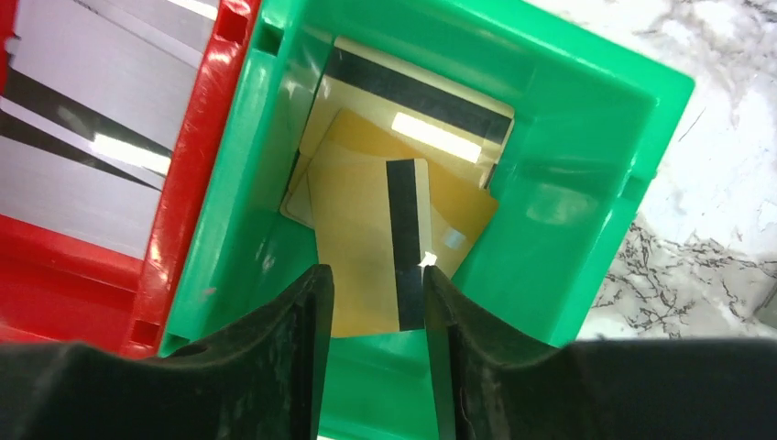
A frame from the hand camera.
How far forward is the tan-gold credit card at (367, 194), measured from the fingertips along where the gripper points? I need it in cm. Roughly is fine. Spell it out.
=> four centimetres
